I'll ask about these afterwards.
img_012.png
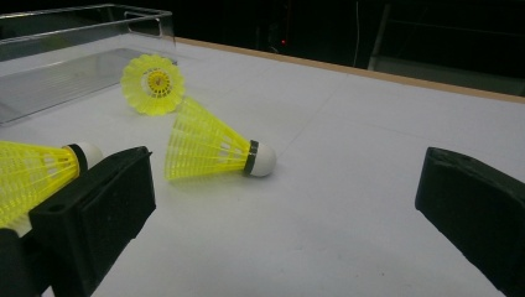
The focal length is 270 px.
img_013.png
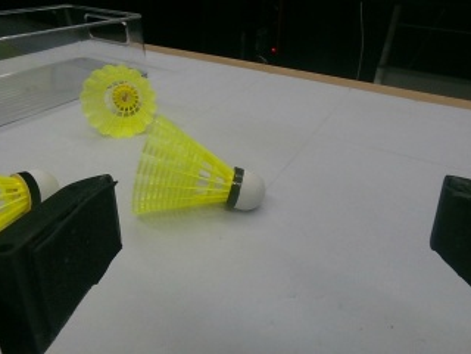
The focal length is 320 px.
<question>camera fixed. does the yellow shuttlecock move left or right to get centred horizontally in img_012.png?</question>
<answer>Right</answer>
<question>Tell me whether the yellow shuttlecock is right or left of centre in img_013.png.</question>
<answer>Left</answer>
